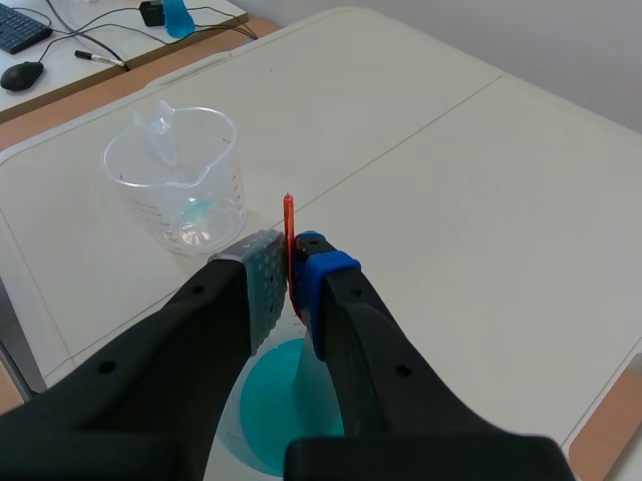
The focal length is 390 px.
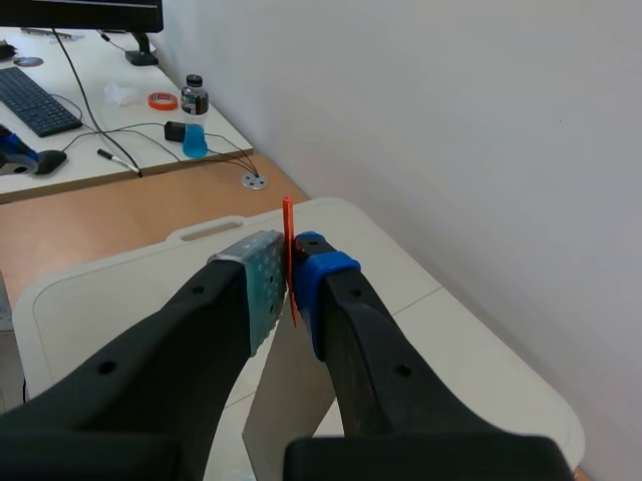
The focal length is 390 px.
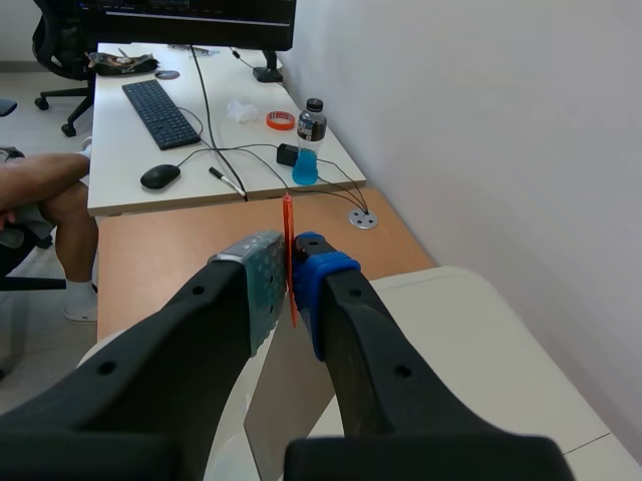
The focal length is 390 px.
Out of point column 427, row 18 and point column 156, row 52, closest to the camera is point column 427, row 18.
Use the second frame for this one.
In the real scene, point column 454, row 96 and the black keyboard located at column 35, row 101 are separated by 46.3 inches, point to point.
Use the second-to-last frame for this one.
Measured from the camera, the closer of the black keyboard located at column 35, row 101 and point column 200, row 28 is the black keyboard located at column 35, row 101.
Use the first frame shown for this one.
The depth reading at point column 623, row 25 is 18.2 inches.
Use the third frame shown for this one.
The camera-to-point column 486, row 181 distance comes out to 28.7 inches.
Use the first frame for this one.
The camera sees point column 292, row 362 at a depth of 9.9 inches.
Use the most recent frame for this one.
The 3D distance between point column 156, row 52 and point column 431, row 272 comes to 57.9 inches.
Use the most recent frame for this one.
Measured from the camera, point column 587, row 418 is 17.4 inches away.
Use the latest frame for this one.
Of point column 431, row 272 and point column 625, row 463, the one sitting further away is point column 431, row 272.
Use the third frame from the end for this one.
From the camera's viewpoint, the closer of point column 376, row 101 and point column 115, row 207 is point column 115, row 207.
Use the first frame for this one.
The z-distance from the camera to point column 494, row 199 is 13.8 inches.
